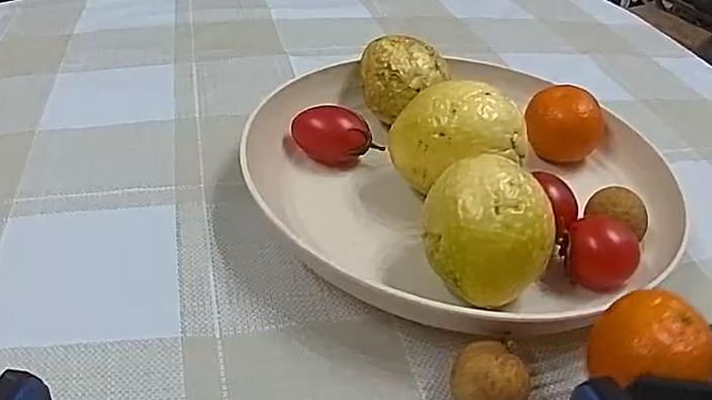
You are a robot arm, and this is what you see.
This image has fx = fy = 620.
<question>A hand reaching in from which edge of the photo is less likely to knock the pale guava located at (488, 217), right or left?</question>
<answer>left</answer>
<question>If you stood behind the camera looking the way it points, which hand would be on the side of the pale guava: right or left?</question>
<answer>right</answer>
